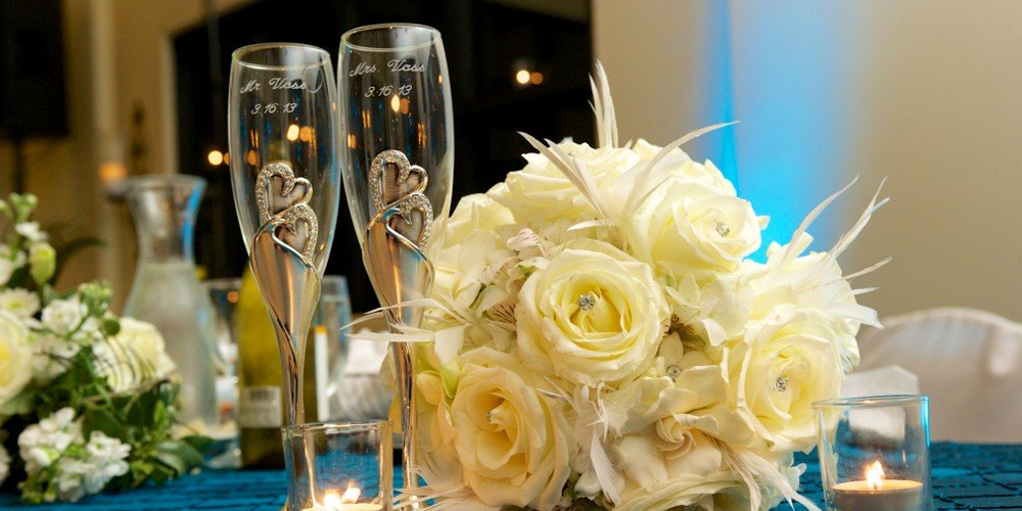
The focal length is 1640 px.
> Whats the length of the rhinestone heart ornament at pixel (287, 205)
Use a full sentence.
The estimated length of the rhinestone heart ornament at pixel (287, 205) is 60 mm.
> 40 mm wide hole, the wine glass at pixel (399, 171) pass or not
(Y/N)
N
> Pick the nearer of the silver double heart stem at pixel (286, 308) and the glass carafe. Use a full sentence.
Of the silver double heart stem at pixel (286, 308) and the glass carafe, the one in front from the camera's view is the silver double heart stem.
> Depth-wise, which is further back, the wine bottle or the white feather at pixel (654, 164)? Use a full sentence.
Given the wine bottle and the white feather at pixel (654, 164), the farther one from the lens is the wine bottle.
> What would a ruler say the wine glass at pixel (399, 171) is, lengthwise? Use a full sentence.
Physically, the wine glass at pixel (399, 171) is about 250 mm in length.
